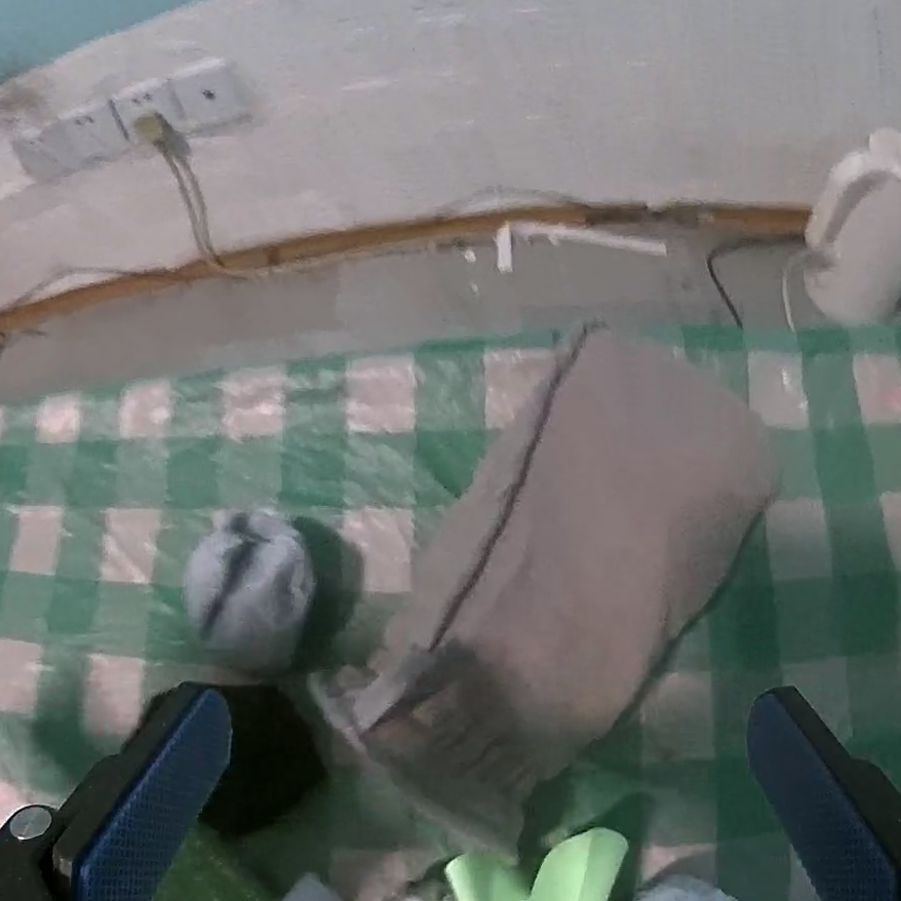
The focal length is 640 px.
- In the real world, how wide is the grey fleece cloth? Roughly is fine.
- 96 mm.
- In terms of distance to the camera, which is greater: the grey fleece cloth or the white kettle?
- The white kettle.
